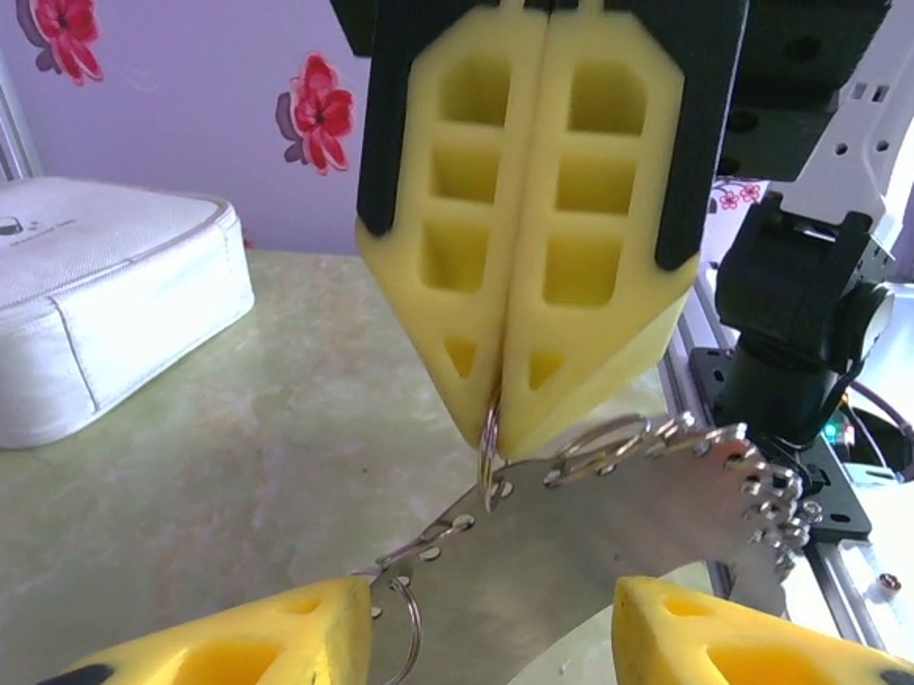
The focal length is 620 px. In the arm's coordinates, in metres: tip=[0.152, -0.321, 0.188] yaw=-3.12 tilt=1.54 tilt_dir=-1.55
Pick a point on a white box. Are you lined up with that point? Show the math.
White box: at (110, 278)
Where the gripper would land, going straight down: below the picture
Error right in the picture ≈ -0.253 m
Error up in the picture ≈ 0.311 m
Picture right, in the arm's axes = (cos(yaw), sin(yaw)) = (cos(-3.12), sin(-3.12)) = (-1.000, -0.022)
Picture up, in the arm's axes = (-sin(yaw), cos(yaw)) = (0.022, -1.000)
Move = error right × picture right + error up × picture up = -0.253 × (-1.000, -0.022) + 0.311 × (0.022, -1.000) = (0.260, -0.305) m
New position = tip + move = (0.152, -0.321) + (0.260, -0.305) = (0.412, -0.626) m
Distance to move = √(0.260² + (-0.305)²) = 0.401 m
Lined up (within 0.02 m)? 0.401 ≥ 0.02, so no
